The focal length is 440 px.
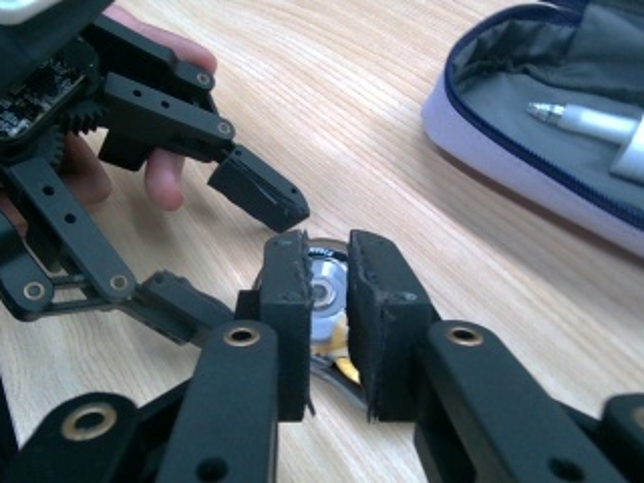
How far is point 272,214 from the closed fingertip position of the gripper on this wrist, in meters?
0.073

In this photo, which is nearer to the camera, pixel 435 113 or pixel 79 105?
pixel 79 105

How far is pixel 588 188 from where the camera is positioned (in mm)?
160

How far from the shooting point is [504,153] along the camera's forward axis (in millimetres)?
174

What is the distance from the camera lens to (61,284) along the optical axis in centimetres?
12.0

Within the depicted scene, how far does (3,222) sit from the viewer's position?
0.357 feet

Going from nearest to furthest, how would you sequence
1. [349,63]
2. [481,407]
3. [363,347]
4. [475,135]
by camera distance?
[481,407] < [363,347] < [475,135] < [349,63]

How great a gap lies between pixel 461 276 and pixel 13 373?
0.177m

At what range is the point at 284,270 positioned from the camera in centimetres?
7.9

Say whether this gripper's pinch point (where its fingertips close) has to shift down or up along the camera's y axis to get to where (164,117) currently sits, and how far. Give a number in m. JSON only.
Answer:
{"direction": "up", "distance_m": 0.050}

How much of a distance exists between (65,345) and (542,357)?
0.176m

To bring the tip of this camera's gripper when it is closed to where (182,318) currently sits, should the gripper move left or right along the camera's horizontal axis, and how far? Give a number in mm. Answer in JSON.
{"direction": "left", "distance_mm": 46}

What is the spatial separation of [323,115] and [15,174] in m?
0.163

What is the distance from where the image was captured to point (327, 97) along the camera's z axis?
25.5 cm

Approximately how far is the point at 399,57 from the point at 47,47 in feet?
0.709

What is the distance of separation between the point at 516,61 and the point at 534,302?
5.74 inches

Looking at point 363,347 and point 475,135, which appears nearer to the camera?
point 363,347

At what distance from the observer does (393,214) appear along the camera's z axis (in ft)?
0.652

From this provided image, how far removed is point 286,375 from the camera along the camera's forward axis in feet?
0.236

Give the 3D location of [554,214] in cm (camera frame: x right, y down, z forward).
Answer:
(10.0, -1.2, 19.6)

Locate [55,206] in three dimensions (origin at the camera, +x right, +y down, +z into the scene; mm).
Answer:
(-76, -10, 119)

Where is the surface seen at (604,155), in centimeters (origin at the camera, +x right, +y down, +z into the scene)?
(12.8, -3.9, 20.7)

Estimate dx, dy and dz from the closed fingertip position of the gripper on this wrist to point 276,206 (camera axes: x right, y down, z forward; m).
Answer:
(-0.019, -0.021, 0.064)

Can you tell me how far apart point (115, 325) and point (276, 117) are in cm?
14.1

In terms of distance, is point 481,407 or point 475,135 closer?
point 481,407

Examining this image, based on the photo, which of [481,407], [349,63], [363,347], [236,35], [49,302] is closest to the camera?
[481,407]

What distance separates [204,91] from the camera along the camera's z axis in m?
0.165
